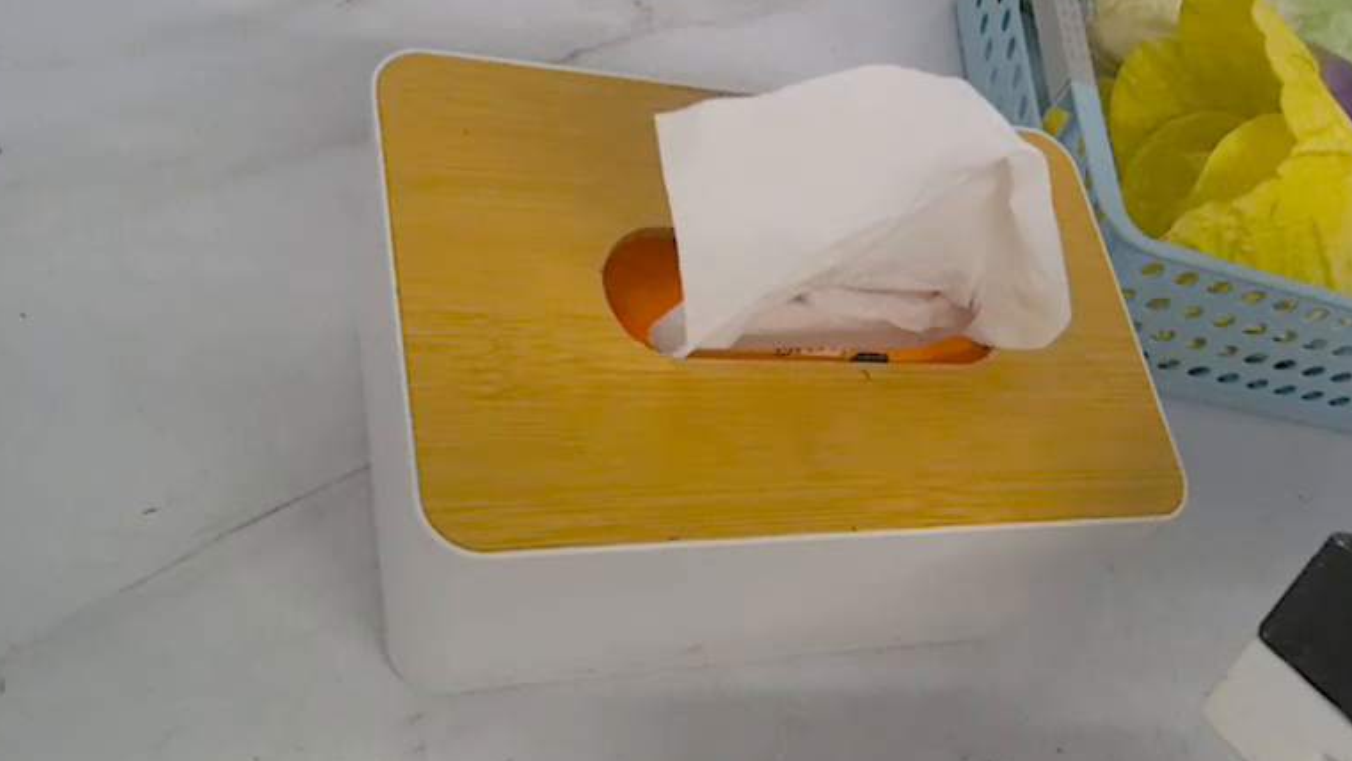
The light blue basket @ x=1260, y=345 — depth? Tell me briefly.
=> The light blue basket @ x=1260, y=345 appears at a camera distance of 45.5 cm.
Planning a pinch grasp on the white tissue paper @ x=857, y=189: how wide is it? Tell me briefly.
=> Side to side, the width of the white tissue paper @ x=857, y=189 is about 6.8 cm.
